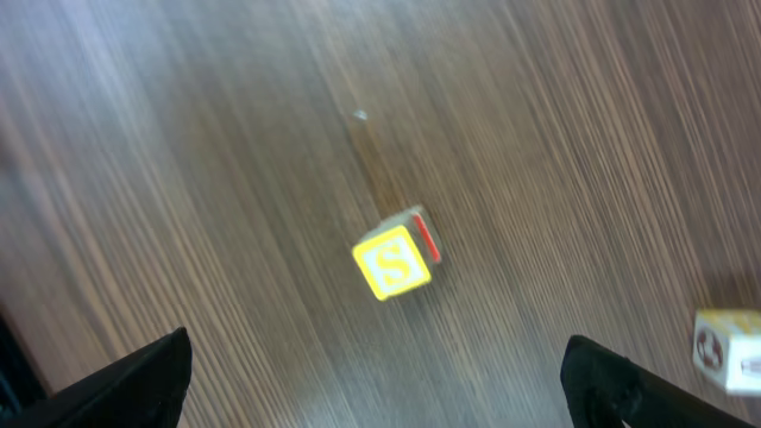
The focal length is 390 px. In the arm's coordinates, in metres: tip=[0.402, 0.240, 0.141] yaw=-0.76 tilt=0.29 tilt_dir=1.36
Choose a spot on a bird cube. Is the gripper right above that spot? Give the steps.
Bird cube: pixel (728, 328)
Where the gripper would land: (406, 252)
Offset right in the picture ≈ 0.166 m
Offset up in the picture ≈ -0.044 m
Picture right, in the arm's axes = (cos(yaw), sin(yaw)) = (cos(-0.76), sin(-0.76)) = (0.725, -0.689)
Picture up, in the arm's axes = (-sin(yaw), cos(yaw)) = (0.689, 0.725)
Move = offset right * picture right + offset up * picture up = 0.166 * (0.725, -0.689) + (-0.044) * (0.689, 0.725) = (0.090, -0.146) m
New position = tip + move = (0.402, 0.240) + (0.090, -0.146) = (0.492, 0.094) m
Distance to move = sqrt(0.090^2 + (-0.146)^2) = 0.172 m
Lined up (within 0.02 m)? 0.172 >= 0.02, so no
